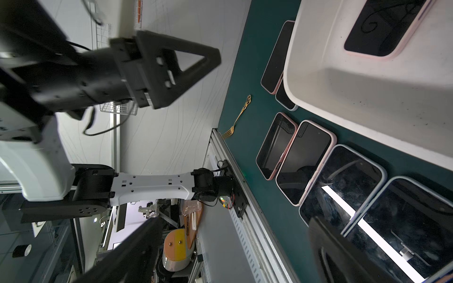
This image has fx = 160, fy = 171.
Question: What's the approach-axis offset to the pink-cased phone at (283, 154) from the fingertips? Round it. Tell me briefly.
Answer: Something like 24 cm.

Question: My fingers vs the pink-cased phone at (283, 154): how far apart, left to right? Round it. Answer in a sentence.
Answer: My estimate is 12 cm right.

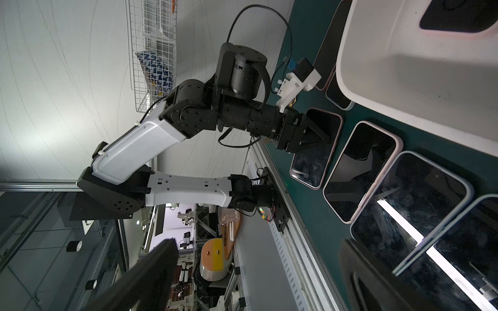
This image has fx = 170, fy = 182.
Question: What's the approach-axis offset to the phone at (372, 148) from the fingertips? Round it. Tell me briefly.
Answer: Something like 18 cm.

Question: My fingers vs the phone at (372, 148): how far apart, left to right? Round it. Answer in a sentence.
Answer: My estimate is 18 cm right.

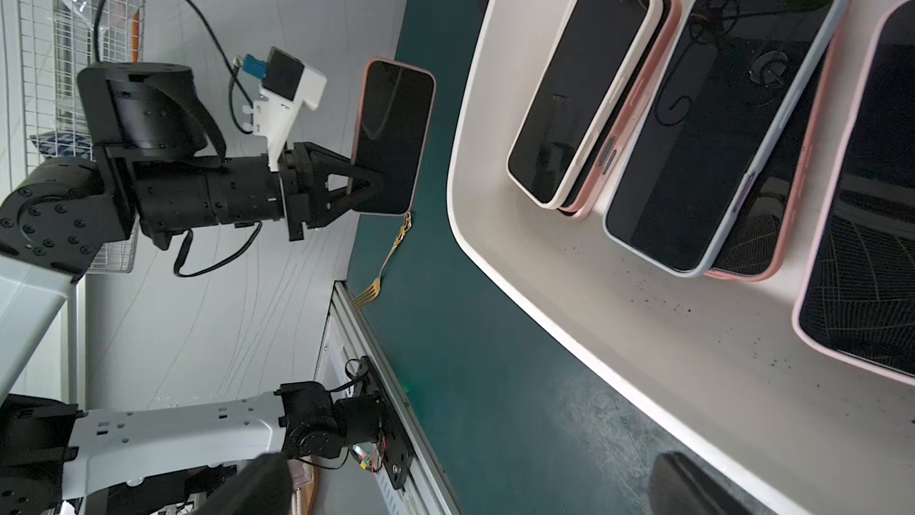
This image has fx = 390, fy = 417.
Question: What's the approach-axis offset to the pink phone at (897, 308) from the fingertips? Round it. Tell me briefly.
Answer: Something like 7 cm.

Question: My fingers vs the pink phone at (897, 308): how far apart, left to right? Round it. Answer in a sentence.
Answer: My estimate is 18 cm right.

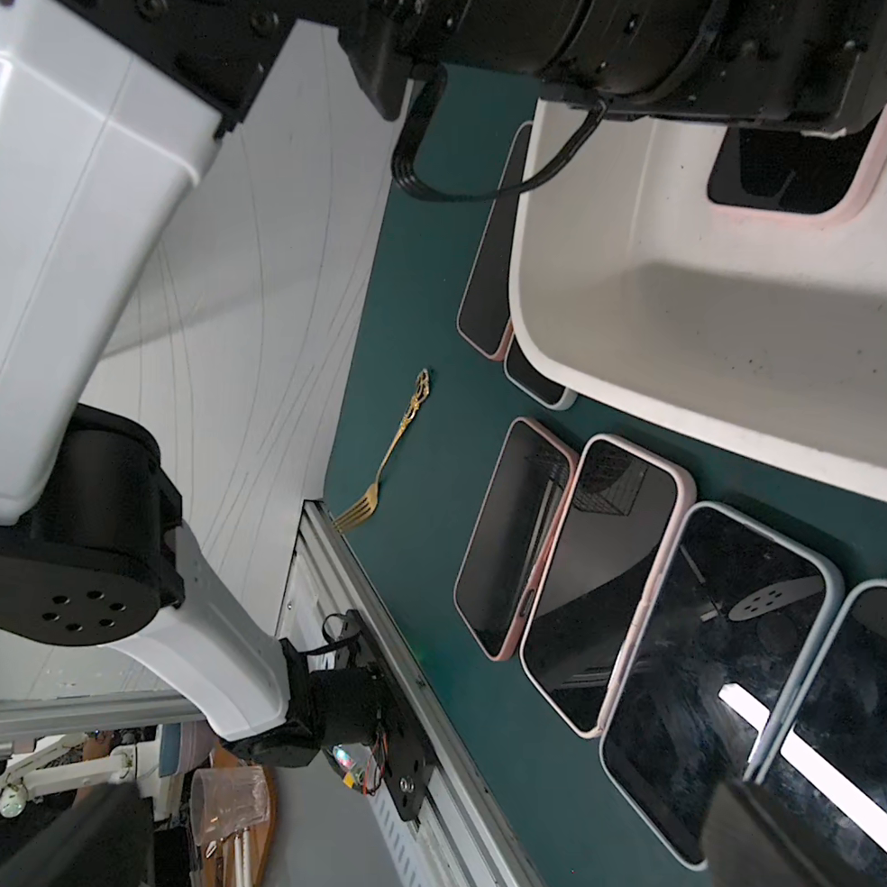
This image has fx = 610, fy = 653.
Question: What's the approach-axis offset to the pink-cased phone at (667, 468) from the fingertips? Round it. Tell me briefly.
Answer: Something like 22 cm.

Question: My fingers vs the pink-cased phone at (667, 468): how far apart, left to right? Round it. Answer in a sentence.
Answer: My estimate is 13 cm right.

